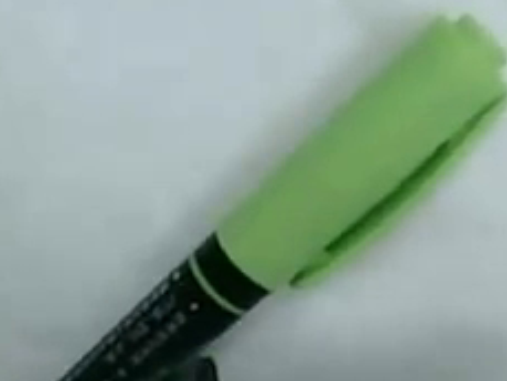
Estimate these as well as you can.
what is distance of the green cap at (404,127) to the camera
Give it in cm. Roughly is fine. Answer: That's 12cm.
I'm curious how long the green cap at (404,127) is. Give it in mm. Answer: It measures roughly 44mm.
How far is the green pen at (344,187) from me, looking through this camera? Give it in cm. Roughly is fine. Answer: Estimated at 13cm.
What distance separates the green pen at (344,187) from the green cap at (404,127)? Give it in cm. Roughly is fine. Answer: roughly 1cm
